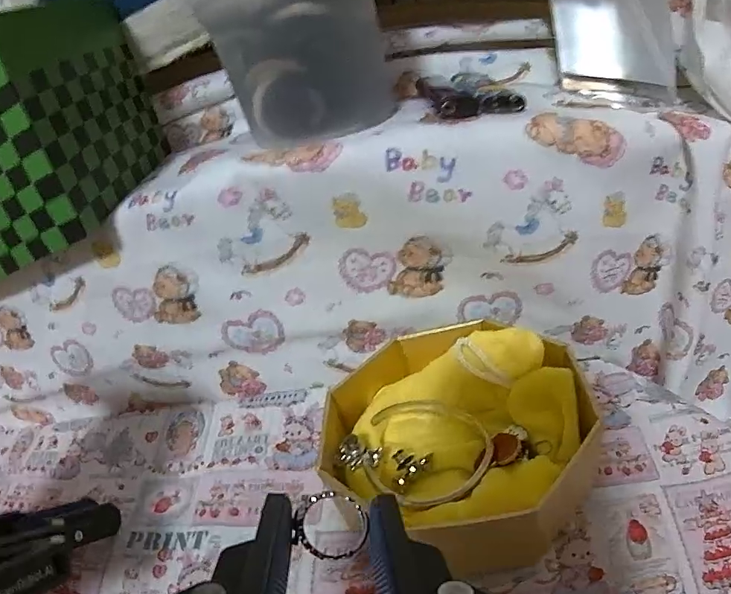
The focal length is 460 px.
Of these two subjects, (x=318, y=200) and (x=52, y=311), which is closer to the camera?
(x=318, y=200)

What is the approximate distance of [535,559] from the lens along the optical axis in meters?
0.151

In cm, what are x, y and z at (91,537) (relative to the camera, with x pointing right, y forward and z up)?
(-14.3, 18.0, -11.9)

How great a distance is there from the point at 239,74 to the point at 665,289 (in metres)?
0.254

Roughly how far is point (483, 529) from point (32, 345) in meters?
0.295

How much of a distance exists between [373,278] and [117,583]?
0.211 m

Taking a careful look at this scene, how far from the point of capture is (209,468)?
0.767 ft

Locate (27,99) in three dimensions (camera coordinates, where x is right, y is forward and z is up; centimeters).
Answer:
(-14.7, 15.1, 10.0)

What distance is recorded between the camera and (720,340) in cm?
24.2

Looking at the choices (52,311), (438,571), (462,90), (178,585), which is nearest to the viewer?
(438,571)

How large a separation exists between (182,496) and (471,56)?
32.1cm

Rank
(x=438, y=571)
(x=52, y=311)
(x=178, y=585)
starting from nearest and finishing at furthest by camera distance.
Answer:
(x=438, y=571)
(x=178, y=585)
(x=52, y=311)

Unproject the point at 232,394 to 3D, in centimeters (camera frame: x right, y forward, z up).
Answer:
(-8.6, 28.0, -6.1)

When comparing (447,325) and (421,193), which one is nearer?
(421,193)

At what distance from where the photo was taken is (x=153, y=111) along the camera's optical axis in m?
0.275

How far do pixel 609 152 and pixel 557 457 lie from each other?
0.139m

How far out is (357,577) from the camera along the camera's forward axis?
166 millimetres

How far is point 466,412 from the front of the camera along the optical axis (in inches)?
8.56

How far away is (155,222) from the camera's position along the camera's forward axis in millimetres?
212

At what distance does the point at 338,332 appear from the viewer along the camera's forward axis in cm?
25.1

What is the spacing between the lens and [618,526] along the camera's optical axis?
0.162 metres

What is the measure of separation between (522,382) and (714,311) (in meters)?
0.158

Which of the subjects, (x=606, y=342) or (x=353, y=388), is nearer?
(x=353, y=388)
